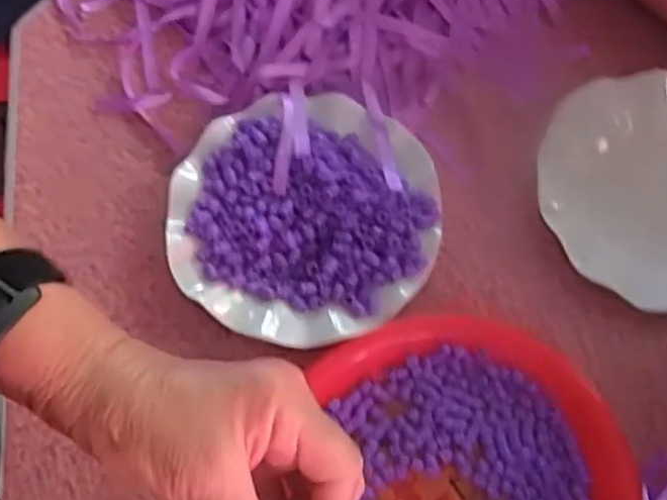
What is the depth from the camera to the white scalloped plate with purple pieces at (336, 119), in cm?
48.8
